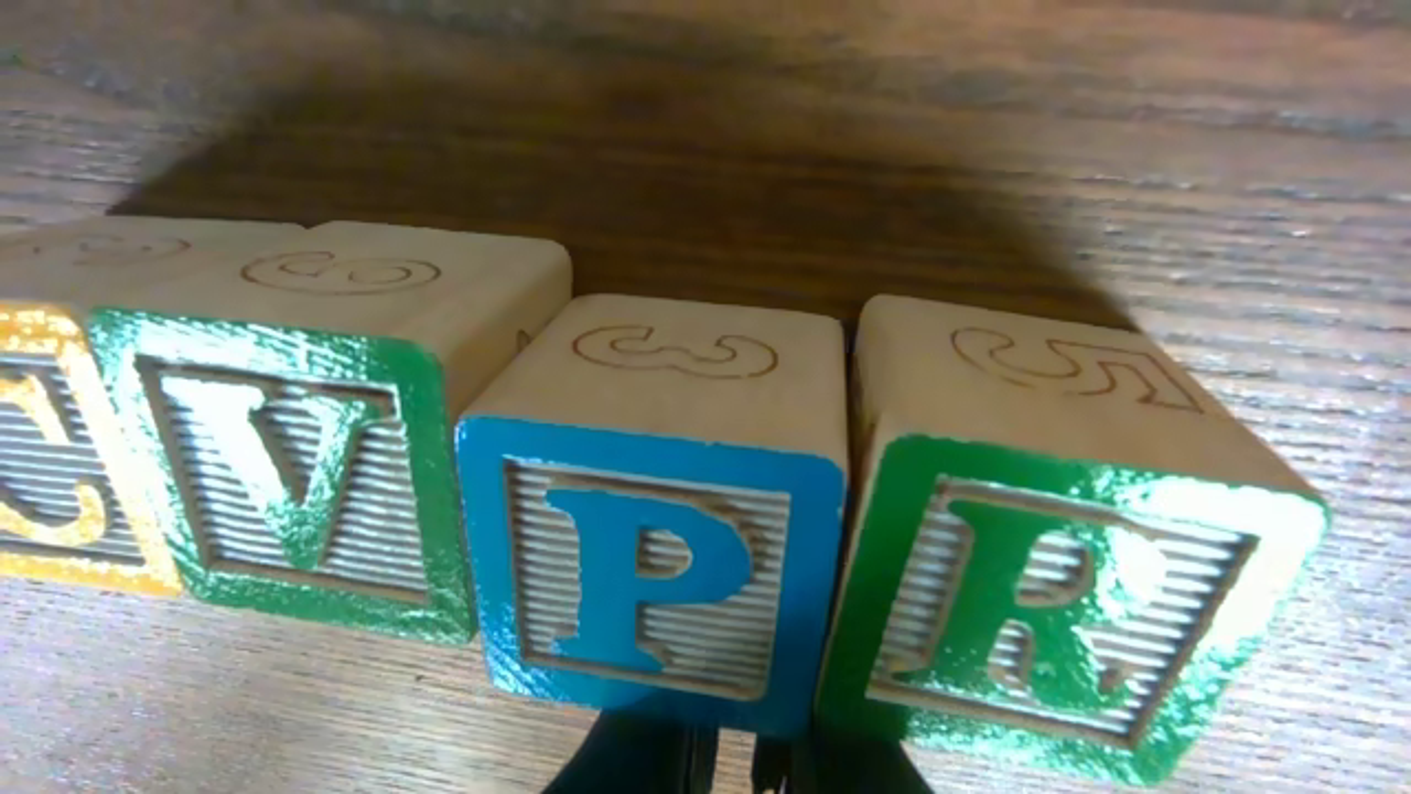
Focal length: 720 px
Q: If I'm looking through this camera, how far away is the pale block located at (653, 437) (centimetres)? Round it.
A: 5 cm
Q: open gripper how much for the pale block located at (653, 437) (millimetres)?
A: 30 mm
